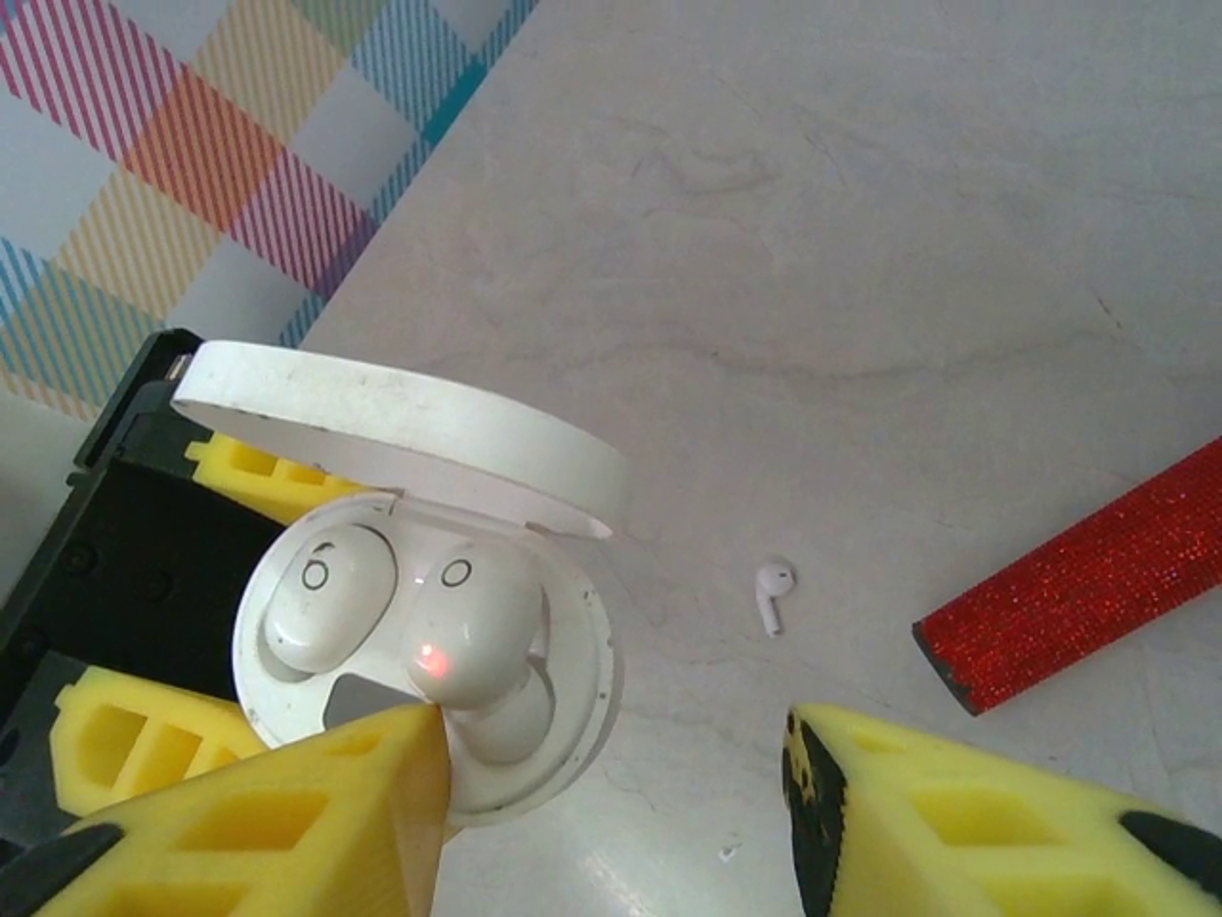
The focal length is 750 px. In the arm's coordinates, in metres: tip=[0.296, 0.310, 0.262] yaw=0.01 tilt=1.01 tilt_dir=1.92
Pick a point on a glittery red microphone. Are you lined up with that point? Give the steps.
Glittery red microphone: pixel (1070, 593)
Going straight down, the gripper lands at: (614, 744)
Gap right in the picture ≈ 0.068 m
Gap up in the picture ≈ 0.063 m
Picture right, in the arm's axes = (cos(yaw), sin(yaw)) = (cos(0.01), sin(0.01)) = (1.000, 0.010)
Picture up, in the arm's axes = (-sin(yaw), cos(yaw)) = (-0.010, 1.000)
Move = gap right × picture right + gap up × picture up = 0.068 × (1.000, 0.010) + 0.063 × (-0.010, 1.000) = (0.067, 0.064) m
Target = tip + move = (0.296, 0.310) + (0.067, 0.064) = (0.363, 0.374) m
Distance to move = √(0.067² + 0.064²) = 0.093 m
Lined up (within 0.02 m)? 0.093 ≥ 0.02, so no
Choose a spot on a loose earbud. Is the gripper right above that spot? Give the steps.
Loose earbud: pixel (772, 593)
Going straight down, the gripper lands at: (614, 744)
Gap right in the picture ≈ -0.045 m, after correcting for the viewing angle (in raw pixels, the point is right of the landing spot)
Gap up in the picture ≈ 0.088 m
Picture right, in the arm's axes = (cos(yaw), sin(yaw)) = (cos(0.01), sin(0.01)) = (1.000, 0.010)
Picture up, in the arm's axes = (-sin(yaw), cos(yaw)) = (-0.010, 1.000)
Move = gap right × picture right + gap up × picture up = -0.045 × (1.000, 0.010) + 0.088 × (-0.010, 1.000) = (-0.046, 0.088) m
Target = tip + move = (0.296, 0.310) + (-0.046, 0.088) = (0.250, 0.398) m
Distance to move = √((-0.046)² + 0.088²) = 0.099 m
Lined up (within 0.02 m)? 0.099 ≥ 0.02, so no
